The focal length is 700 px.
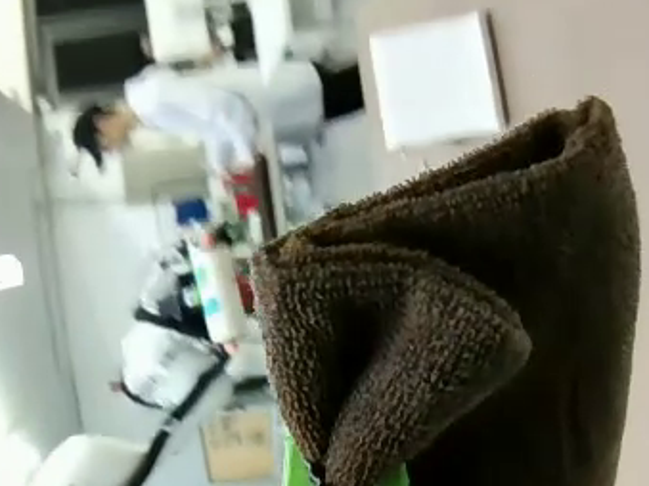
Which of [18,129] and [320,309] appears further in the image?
[18,129]

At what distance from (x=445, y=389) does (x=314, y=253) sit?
3.3 cm

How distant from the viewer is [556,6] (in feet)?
1.615

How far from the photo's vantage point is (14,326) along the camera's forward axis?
14.523ft

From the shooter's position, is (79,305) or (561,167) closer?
(561,167)

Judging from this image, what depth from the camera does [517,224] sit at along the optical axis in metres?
0.124

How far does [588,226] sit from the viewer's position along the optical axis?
0.125 metres

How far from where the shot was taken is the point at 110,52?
5494 millimetres

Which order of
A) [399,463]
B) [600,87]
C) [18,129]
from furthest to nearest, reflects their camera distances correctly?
[18,129], [600,87], [399,463]

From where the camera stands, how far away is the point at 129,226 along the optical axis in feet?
18.304

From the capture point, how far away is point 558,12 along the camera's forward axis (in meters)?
0.493

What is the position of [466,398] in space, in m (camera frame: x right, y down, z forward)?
(0.025, 0.027, 0.118)

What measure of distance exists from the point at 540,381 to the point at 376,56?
56.1cm

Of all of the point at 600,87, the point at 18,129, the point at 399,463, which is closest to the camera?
the point at 399,463

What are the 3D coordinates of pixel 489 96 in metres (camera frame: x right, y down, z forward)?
(0.149, -0.129, 0.604)

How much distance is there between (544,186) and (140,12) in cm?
595.8

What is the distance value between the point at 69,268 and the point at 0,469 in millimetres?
2072

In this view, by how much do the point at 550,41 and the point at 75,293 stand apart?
5425mm

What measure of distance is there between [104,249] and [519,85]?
5.315 m

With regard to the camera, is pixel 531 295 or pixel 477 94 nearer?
pixel 531 295

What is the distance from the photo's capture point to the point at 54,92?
17.659 ft

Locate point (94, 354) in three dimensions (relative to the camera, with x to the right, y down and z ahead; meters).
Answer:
(-1.879, 0.925, 5.487)

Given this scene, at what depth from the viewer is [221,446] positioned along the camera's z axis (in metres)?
3.145
